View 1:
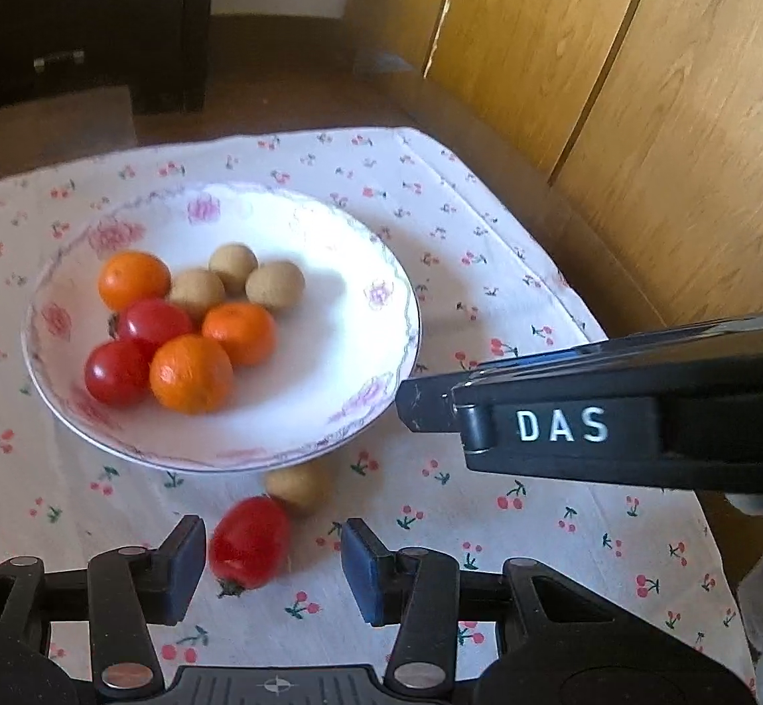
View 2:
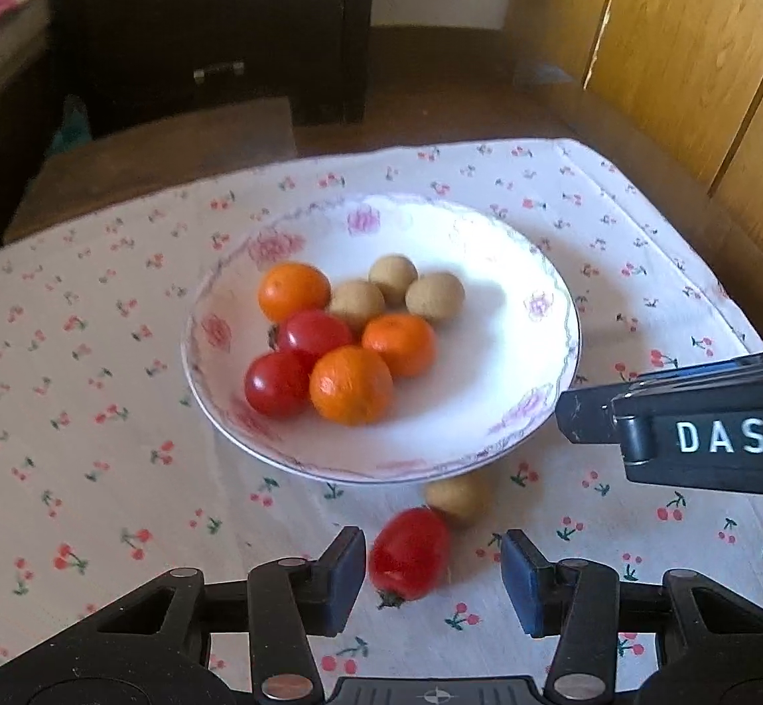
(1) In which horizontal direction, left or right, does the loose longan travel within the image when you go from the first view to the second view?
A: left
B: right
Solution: B
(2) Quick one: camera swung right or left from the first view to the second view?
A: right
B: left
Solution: B
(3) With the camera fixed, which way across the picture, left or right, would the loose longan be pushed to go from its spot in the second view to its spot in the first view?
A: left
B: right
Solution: A
